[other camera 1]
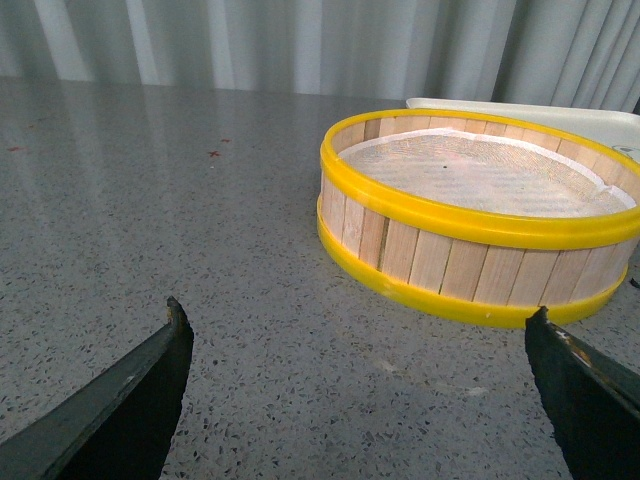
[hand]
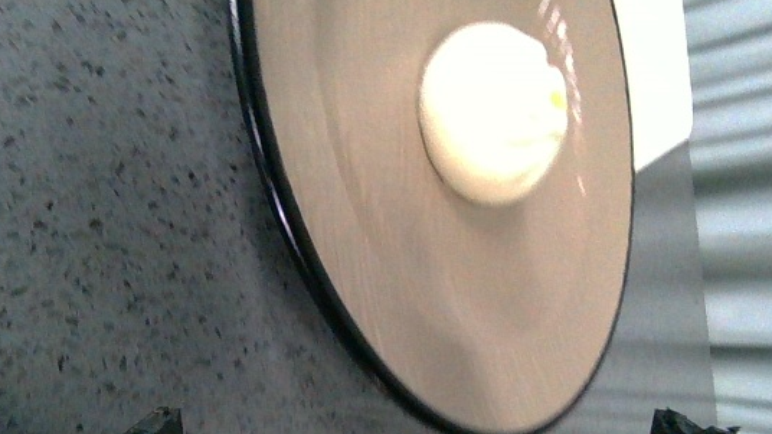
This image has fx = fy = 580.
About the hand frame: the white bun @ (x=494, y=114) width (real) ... 4.6 cm
